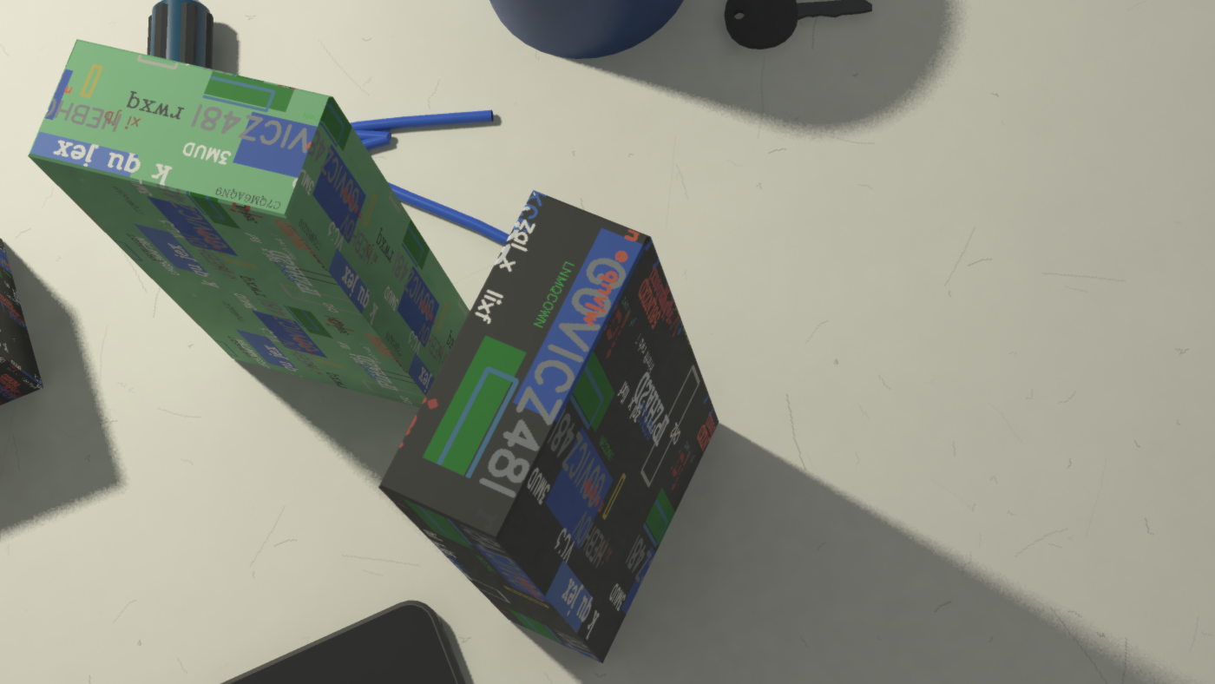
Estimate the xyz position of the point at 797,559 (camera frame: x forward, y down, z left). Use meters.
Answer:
(0.697, 0.073, -0.064)

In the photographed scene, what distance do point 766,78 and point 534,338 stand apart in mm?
238

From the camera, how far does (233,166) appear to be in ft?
1.891

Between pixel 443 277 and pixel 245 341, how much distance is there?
7.5cm

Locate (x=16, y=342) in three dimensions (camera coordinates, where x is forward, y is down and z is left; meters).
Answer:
(0.752, 0.000, 0.213)

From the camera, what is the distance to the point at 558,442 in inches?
21.80

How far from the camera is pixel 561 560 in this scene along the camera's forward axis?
0.601 metres

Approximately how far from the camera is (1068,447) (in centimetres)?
69.5

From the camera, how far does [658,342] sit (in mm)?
607

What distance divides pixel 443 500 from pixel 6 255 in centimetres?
31.0

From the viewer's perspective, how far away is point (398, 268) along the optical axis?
2.172ft

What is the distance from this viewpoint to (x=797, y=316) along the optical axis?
72.6 cm

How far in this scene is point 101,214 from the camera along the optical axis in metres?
0.624

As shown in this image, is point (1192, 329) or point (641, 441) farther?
point (1192, 329)

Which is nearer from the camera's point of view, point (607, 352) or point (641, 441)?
point (607, 352)

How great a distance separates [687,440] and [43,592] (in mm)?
238

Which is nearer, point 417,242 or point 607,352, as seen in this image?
point 607,352
